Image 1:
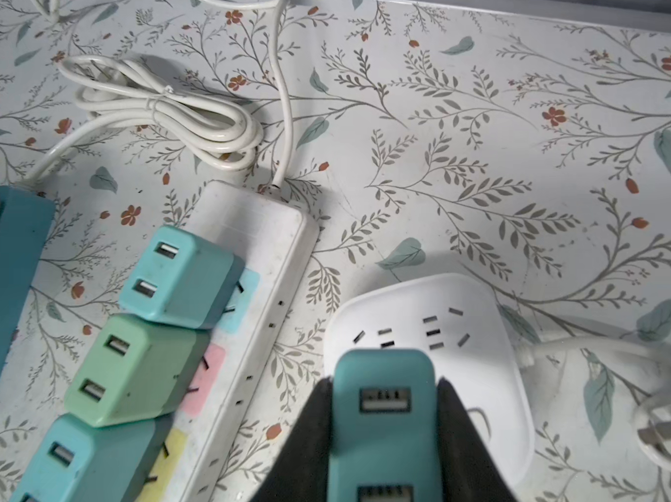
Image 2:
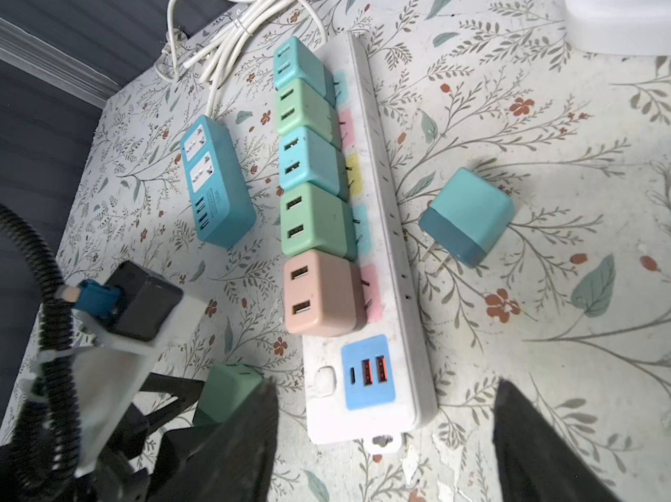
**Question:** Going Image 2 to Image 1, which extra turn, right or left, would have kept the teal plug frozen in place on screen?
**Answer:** Left

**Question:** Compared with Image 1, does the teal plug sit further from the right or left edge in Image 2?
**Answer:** Left

